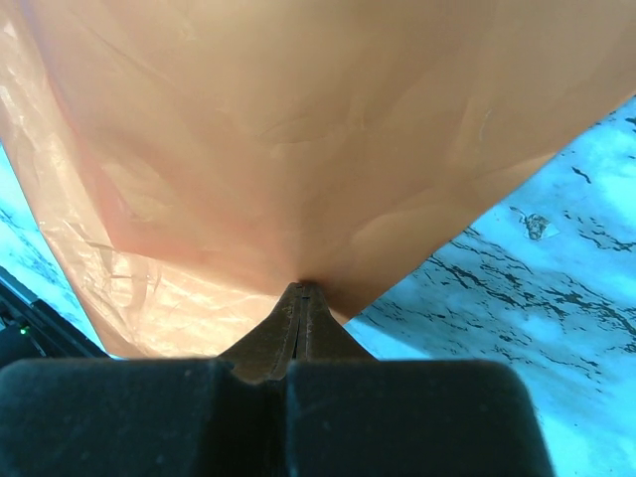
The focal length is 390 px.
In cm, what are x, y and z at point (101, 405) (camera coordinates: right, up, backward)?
(-1.8, -1.4, -3.1)

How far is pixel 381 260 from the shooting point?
0.12 m

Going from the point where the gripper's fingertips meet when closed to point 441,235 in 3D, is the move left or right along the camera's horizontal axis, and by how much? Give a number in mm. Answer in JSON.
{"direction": "right", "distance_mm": 40}

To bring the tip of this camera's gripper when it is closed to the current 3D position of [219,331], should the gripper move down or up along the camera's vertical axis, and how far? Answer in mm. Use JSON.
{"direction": "down", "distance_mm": 22}

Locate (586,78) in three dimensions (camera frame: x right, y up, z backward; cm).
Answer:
(5.1, 3.1, -7.4)

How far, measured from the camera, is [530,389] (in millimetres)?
120

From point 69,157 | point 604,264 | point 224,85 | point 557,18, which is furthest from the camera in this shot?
point 69,157

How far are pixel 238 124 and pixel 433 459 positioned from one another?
0.367 feet

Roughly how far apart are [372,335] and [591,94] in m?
0.10

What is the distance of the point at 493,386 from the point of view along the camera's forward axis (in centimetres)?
3.2

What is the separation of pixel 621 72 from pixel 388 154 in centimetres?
4.9

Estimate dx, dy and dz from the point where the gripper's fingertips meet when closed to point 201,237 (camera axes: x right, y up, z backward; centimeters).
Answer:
(-4.2, 2.1, -0.8)

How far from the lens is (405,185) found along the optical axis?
10.4cm

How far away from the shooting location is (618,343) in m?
0.10

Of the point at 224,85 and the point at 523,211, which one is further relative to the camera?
the point at 224,85

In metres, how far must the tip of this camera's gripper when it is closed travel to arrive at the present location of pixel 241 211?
0.04

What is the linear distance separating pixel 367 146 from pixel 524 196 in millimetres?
41

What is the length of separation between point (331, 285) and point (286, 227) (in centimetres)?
2.6

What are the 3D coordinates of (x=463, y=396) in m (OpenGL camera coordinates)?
(0.012, -0.013, -0.032)

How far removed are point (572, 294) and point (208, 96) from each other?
0.391 feet

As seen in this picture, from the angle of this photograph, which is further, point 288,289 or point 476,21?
point 288,289

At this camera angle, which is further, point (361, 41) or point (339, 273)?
point (339, 273)

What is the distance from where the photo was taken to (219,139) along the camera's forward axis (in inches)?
5.06

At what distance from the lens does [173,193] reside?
15.4 centimetres

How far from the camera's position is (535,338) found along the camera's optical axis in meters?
0.11

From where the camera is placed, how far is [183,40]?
118 millimetres

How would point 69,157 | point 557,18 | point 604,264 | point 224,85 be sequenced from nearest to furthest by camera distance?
1. point 557,18
2. point 604,264
3. point 224,85
4. point 69,157
